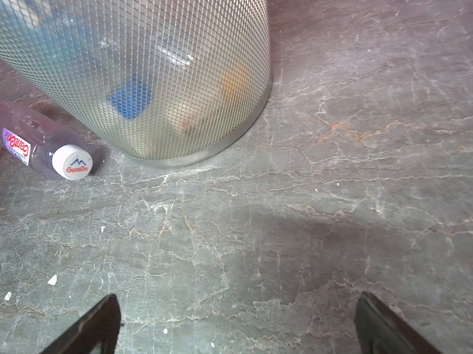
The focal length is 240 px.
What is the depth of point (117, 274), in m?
0.21
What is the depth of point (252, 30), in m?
0.19
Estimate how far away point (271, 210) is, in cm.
20.8
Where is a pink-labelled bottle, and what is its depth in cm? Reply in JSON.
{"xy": [43, 144], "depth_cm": 24.5}
